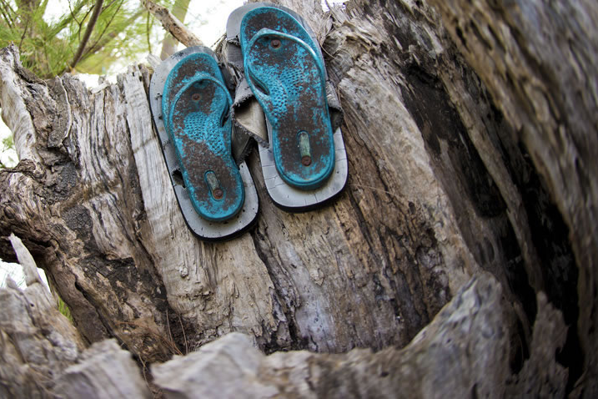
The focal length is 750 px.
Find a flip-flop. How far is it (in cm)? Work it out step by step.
Pixel: (290, 105)
Opposite edges: (262, 3), (317, 204)
Span in the image = √((317 − 262)² + (204 − 3)²) = 208 px
Physical span ≈ 27.3 cm
Distance = focal length × physical span / span in the image = 750 × 27.3 / 208 = 98.4 cm
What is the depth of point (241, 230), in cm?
97.5
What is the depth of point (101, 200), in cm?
101.9
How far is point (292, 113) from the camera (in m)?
0.981
